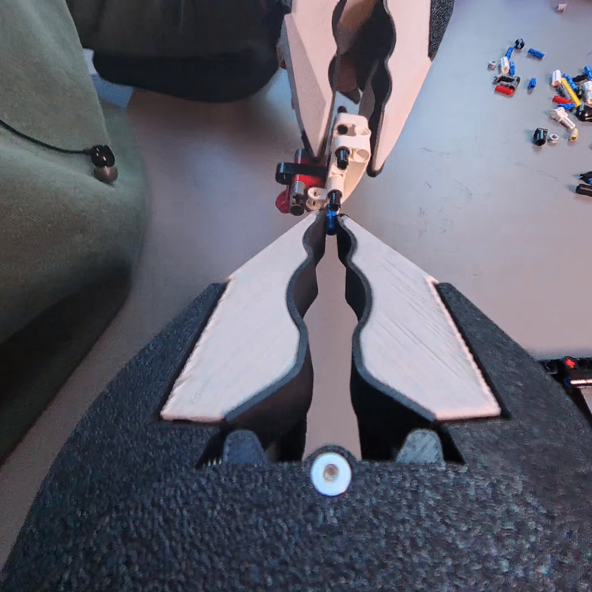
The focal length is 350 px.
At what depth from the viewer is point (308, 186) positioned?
15.8 centimetres

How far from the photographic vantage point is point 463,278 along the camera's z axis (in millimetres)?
216

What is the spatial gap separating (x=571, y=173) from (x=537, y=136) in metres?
0.041

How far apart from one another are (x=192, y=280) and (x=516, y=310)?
0.207 m

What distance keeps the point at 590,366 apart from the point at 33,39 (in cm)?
35.5

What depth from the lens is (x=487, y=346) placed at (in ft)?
0.246

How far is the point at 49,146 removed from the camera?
210mm

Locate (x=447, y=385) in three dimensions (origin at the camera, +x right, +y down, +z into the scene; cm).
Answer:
(3.1, 1.7, 6.9)

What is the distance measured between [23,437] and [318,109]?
0.223m

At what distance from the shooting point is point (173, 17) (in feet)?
0.834

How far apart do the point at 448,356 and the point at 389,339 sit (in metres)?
0.013

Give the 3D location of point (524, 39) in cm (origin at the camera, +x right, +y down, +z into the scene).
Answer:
(24.4, -27.4, 31.4)

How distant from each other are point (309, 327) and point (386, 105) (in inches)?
5.11

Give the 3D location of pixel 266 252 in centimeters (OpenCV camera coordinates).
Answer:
(-0.9, -1.4, 11.0)

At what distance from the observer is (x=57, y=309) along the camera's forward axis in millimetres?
212

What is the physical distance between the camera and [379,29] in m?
0.157

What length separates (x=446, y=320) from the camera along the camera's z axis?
0.269ft

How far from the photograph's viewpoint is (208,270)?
0.239 m
